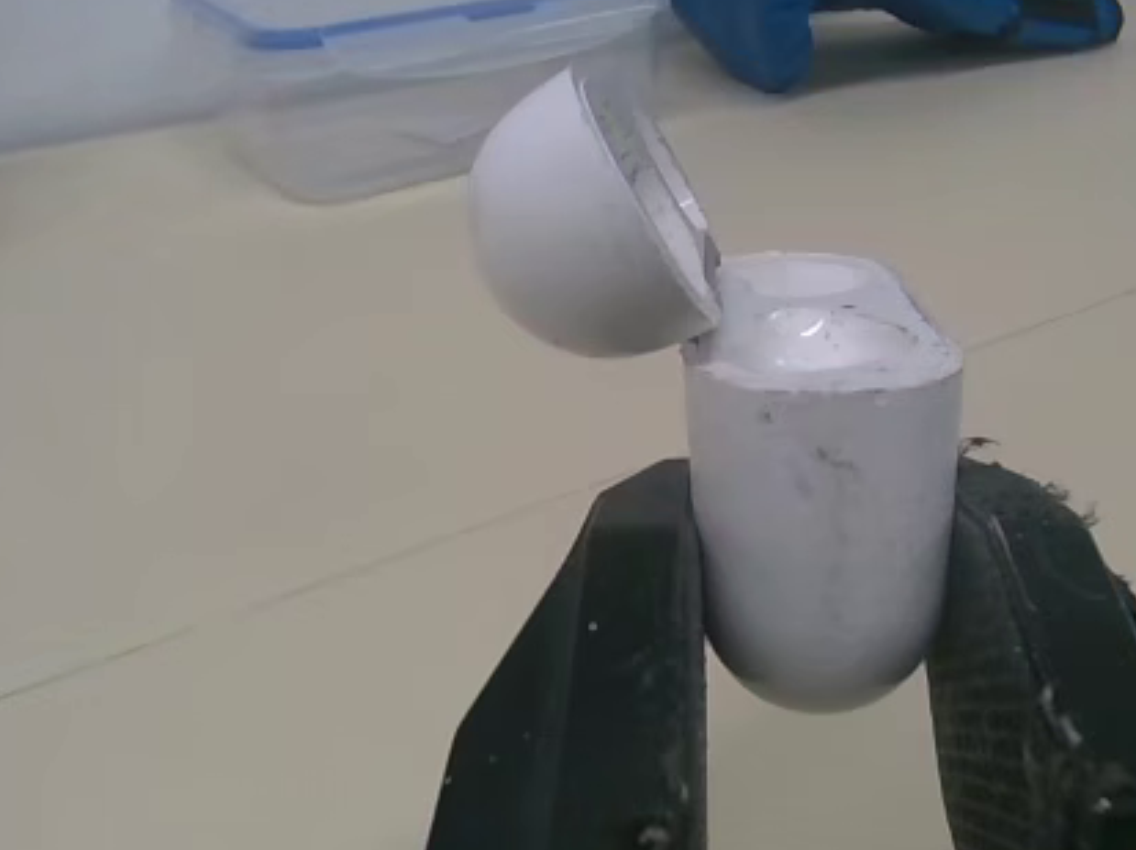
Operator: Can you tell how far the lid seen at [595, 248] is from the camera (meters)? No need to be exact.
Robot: 0.07 m
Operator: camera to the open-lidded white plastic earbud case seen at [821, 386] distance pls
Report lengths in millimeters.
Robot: 73 mm
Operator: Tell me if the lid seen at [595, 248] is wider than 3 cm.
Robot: no
